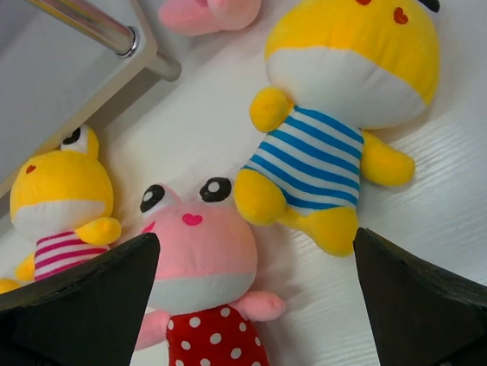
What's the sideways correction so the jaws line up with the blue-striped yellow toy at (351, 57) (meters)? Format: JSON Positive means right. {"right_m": 0.056}
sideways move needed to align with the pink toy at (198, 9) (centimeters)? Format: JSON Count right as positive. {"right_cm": -5.4}
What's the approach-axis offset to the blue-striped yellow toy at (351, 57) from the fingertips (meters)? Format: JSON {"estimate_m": 0.115}
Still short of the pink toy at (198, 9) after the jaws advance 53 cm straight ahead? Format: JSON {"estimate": false}
